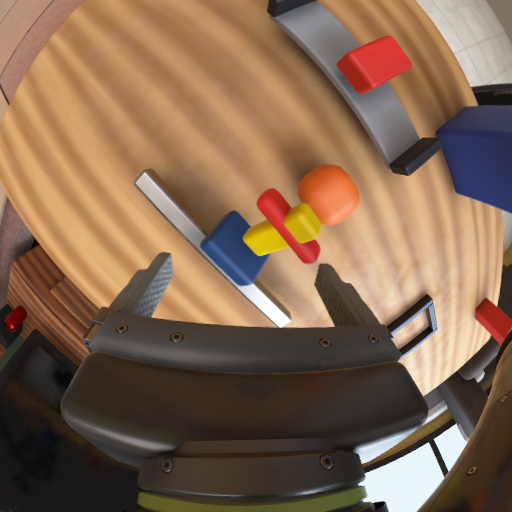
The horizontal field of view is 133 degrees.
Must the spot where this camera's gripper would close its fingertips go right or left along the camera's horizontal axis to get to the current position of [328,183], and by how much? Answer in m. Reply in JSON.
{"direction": "right", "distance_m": 0.069}

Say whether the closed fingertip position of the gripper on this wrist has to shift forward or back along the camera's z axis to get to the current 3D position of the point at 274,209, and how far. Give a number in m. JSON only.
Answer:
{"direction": "back", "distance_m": 0.032}

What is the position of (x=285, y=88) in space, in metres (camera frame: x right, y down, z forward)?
(0.030, -0.169, 0.177)

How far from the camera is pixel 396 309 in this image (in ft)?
1.002

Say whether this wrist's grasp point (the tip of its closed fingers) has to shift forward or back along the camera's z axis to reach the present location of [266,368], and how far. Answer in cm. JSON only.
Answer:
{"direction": "back", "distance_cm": 10.4}

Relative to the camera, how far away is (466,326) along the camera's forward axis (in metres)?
0.367

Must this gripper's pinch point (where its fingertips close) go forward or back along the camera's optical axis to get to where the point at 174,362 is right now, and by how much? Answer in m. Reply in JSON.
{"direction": "back", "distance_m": 0.107}

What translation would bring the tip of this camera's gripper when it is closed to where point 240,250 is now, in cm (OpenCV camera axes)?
(-0.5, -1.5, 1.9)

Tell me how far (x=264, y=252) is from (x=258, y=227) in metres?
0.021

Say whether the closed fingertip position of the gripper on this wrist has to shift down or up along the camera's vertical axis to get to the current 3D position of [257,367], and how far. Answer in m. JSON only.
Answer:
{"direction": "down", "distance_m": 0.022}

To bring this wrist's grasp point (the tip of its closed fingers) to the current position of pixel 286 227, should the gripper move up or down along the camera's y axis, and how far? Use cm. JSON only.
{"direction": "up", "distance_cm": 2.8}

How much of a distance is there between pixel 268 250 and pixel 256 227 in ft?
0.062

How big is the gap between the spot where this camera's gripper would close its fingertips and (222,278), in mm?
106

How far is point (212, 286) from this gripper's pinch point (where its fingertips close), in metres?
0.116

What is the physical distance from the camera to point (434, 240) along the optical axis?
257 millimetres

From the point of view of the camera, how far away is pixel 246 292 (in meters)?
0.221

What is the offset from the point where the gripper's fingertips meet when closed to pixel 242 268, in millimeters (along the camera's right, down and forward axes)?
(-3, 0, 16)

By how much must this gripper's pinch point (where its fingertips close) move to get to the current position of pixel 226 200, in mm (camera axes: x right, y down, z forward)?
(-23, -68, 61)

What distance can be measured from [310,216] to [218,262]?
3.39 inches

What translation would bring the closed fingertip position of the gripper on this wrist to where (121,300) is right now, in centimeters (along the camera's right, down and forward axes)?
(-6.0, 1.2, -6.8)
